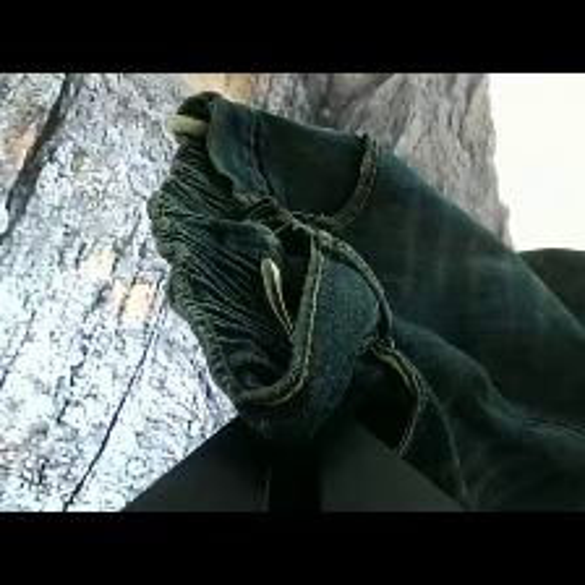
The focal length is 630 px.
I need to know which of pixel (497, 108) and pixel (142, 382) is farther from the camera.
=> pixel (497, 108)
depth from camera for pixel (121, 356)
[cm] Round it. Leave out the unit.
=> 34
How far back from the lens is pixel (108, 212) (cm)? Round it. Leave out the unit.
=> 36
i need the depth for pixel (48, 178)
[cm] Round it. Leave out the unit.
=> 35
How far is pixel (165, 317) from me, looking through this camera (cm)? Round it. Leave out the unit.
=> 35
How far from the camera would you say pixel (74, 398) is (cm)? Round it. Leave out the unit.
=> 32
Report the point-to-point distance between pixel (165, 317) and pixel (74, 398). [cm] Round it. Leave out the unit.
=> 7
